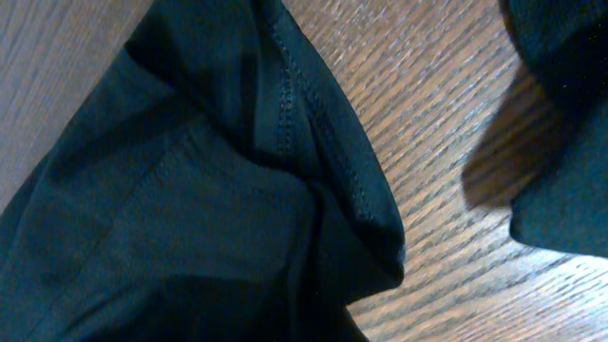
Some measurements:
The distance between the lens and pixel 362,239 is 9.7 cm.
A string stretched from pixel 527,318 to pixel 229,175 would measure 10.4 cm.
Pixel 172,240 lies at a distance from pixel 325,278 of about 6.1 cm.
